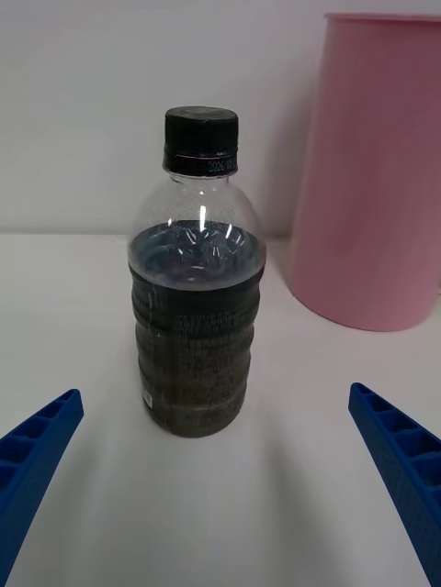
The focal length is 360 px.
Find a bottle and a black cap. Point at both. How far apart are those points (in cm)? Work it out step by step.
Bottle: at (197, 261), depth ≈ 15.3 cm
Black cap: at (195, 141), depth ≈ 13.8 cm
Difference in the image plane ≈ 4.5 cm
Depth difference = 15.3 - 13.8 = 1.5 cm
Straight-line distance = √(difference in the image plane² + depth difference²) = √(4.5² + 1.5²) = 4.7 cm
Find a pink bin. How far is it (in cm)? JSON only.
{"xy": [367, 231], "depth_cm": 27.1}
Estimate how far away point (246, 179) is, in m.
0.409
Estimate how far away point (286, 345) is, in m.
0.299
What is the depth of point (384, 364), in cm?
28.4
